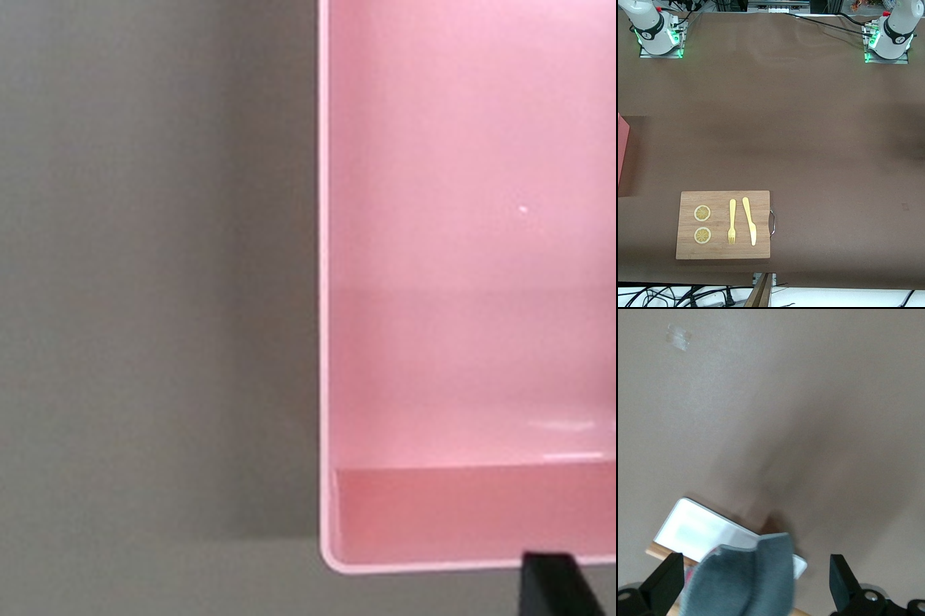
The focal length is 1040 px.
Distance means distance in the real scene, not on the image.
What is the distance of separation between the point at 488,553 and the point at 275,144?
0.784 feet

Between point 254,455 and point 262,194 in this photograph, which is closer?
point 262,194

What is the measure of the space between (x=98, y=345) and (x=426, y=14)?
25.9 cm

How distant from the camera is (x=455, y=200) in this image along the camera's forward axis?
1.919 feet

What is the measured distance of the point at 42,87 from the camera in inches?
21.73

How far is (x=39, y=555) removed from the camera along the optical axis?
61.9 cm

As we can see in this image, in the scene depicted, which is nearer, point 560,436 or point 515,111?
point 515,111

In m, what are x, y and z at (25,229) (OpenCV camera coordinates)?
(-0.156, -0.044, 0.571)

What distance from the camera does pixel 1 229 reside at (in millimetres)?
570

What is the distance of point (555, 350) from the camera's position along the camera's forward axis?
2.008ft

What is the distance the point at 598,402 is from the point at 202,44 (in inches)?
12.15

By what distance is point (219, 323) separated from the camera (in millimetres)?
592

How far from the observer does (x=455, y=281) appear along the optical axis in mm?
597

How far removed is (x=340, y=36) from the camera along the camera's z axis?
556 millimetres

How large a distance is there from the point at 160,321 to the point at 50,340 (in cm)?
6.3

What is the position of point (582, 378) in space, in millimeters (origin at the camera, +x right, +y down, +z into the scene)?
(160, 40, 618)

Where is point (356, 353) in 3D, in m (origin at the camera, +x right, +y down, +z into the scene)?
(0.027, 0.025, 0.603)

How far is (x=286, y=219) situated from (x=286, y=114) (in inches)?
2.30

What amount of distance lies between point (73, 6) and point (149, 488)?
0.904 ft

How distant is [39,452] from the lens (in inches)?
23.77

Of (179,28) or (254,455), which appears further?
(254,455)
